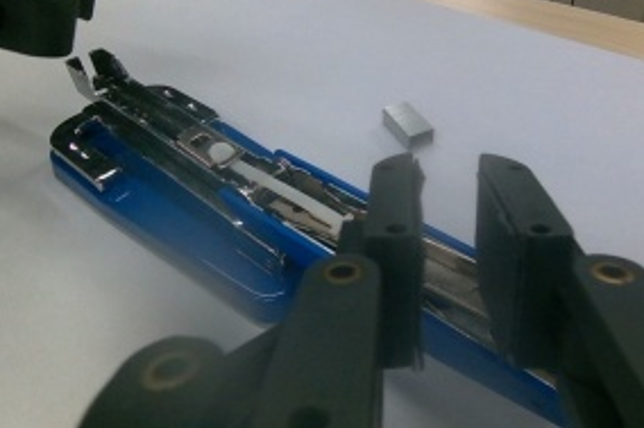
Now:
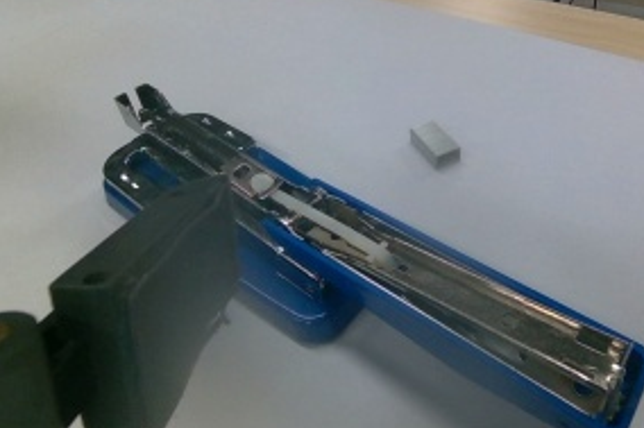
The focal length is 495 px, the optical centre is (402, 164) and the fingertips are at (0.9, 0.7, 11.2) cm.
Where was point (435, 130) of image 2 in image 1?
[409, 111]
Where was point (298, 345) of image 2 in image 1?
[254, 325]
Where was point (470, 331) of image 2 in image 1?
[440, 308]
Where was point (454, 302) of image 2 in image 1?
[422, 275]
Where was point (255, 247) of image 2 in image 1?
[212, 221]
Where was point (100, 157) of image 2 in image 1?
[49, 126]
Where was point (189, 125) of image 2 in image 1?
[148, 95]
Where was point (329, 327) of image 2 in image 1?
[289, 306]
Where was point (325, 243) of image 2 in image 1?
[287, 215]
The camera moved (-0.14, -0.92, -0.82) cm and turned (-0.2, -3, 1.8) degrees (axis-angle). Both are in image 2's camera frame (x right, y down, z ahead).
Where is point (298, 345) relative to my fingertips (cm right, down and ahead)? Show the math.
Match in image 1: (254, 325)
Lens distortion: small
With the camera's turn undone = (254, 325) rotated by (0.2, 3, -1.8) degrees = (287, 325)
Shift in y = 325 - 345 = -20 px
Pixels from centre = 325 - 164 = 161 px
Depth = (focal length * move down - pixels from centre * move ahead) / shift = (495 * (-0.92) - 161 * (-0.82)) / (-20) = (-455.4 - (-132.02)) / (-20) = -323.38 / (-20) = 16.2 cm
Right of the camera = (x - centre x) * depth / focal length = (298 - 402) * 16.2 / 495 = -3.4 cm
Down from the camera = (y - centre y) * depth / focal length = (345 - 164) * 16.2 / 495 = 5.9 cm
Offset = (right, down, depth) - fingertips = (-3.4, 5.9, 16.2) - (0.9, 0.7, 11.2) = (-4.3, 5.2, 5.0) cm
Between the fingers? no
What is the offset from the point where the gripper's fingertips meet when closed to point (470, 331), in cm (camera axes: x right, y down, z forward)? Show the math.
Match in image 1: (440, 308)
Lens distortion: small
With the camera's turn undone = (440, 308) rotated by (0.2, 3, -1.8) degrees = (471, 305)
Shift in y = 305 - 331 = -26 px
Pixels from centre = 305 - 164 = 141 px
Depth = (focal length * move down - pixels from centre * move ahead) / shift = (495 * (-0.92) - 141 * (-0.82)) / (-26) = (-455.4 - (-115.62)) / (-26) = -339.78 / (-26) = 13.1 cm
Right of the camera = (x - centre x) * depth / focal length = (470 - 402) * 13.1 / 495 = 1.8 cm
Down from the camera = (y - centre y) * depth / focal length = (331 - 164) * 13.1 / 495 = 4.4 cm
Offset = (right, down, depth) - fingertips = (1.8, 4.4, 13.1) - (0.9, 0.7, 11.2) = (0.9, 3.7, 1.9) cm
Between the fingers? no
